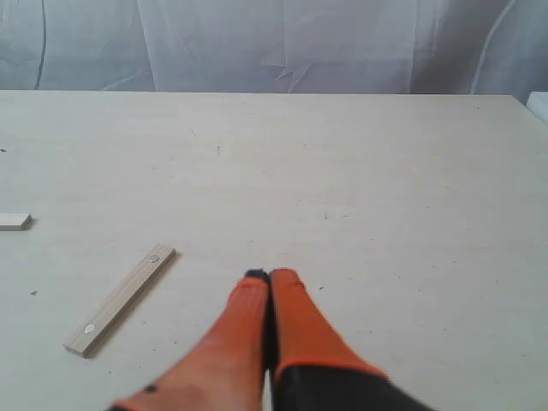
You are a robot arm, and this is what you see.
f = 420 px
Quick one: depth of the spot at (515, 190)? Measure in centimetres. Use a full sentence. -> The spot at (515, 190) has a depth from the camera of 44.7 cm.
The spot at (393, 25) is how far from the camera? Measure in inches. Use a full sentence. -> The camera is separated from the spot at (393, 25) by 27.1 in.
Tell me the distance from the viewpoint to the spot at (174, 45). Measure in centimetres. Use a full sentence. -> The z-distance from the camera to the spot at (174, 45) is 74.2 cm.
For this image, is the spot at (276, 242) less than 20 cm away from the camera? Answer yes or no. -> No.
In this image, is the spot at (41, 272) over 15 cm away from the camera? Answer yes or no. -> Yes.
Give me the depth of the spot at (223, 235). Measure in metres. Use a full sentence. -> Looking through the camera, the spot at (223, 235) is about 0.392 m away.
